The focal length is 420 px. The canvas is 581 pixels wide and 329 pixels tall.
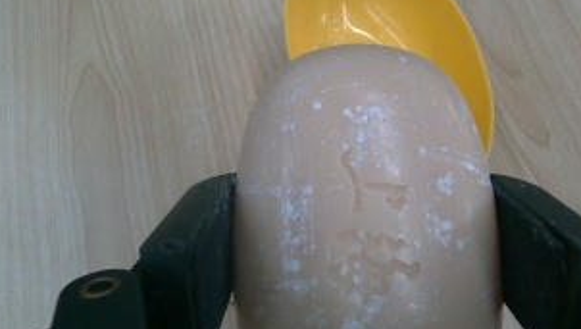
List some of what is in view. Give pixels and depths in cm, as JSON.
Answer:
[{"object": "yellow bowl", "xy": [387, 18], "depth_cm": 19.1}]

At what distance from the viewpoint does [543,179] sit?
0.663ft

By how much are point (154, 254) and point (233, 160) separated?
0.14m

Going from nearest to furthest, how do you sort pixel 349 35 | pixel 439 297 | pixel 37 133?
pixel 439 297
pixel 349 35
pixel 37 133

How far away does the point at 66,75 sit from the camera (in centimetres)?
22.5

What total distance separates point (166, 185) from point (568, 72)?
0.23 m

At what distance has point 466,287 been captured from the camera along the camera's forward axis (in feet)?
0.22

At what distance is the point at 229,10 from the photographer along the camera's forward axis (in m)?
0.24

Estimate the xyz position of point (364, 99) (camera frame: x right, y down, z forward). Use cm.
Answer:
(1.4, -1.2, 7.6)

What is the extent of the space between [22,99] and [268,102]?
189mm

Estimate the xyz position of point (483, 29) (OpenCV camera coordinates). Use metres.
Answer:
(0.111, -0.077, 0.234)

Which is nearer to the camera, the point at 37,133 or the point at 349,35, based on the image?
the point at 349,35

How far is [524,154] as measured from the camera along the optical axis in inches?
8.15

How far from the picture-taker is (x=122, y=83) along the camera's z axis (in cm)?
22.3

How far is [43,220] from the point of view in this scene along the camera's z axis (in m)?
0.20

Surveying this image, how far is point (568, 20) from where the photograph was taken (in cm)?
23.6

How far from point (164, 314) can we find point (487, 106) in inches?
5.37

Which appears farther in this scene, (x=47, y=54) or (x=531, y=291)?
(x=47, y=54)
